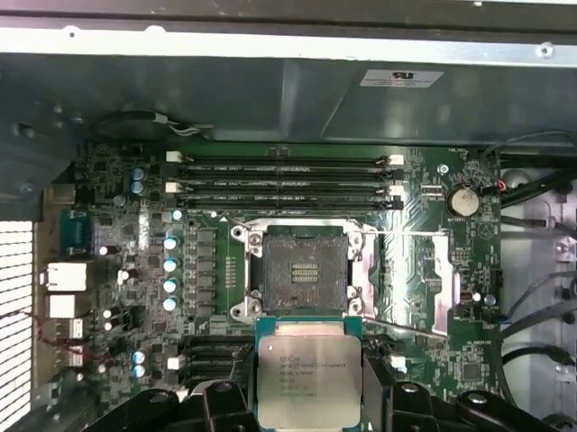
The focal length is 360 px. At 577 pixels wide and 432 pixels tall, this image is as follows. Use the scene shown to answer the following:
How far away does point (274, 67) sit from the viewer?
0.136m

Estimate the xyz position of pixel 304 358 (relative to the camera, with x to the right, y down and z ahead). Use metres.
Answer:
(0.007, 0.057, 0.147)

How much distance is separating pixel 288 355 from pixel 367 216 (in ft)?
0.438

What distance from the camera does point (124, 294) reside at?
0.246 meters

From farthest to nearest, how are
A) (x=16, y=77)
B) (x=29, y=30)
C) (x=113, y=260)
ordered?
1. (x=113, y=260)
2. (x=16, y=77)
3. (x=29, y=30)

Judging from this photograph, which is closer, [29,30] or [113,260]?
[29,30]

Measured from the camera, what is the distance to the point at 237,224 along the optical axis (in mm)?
250

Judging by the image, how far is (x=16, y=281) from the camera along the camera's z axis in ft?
0.640

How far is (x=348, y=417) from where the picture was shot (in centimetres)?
14.7

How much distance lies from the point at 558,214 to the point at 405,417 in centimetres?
26.5

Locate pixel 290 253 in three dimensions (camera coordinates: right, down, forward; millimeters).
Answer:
(2, 23, 249)

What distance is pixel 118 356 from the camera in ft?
0.804

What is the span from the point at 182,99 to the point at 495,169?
22.1cm

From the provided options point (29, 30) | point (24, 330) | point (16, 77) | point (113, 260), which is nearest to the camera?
point (29, 30)

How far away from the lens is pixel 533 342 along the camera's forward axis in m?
0.272

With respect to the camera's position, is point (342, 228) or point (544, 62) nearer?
point (544, 62)

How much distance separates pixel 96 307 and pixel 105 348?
0.095ft

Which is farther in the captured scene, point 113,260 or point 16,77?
point 113,260

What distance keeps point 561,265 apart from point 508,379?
3.80 inches

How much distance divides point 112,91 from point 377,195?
17.4cm

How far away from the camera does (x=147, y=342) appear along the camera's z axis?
246 mm

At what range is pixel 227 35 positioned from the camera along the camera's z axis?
10.1 centimetres

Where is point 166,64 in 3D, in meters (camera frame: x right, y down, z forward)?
(-0.046, -0.059, 0.134)
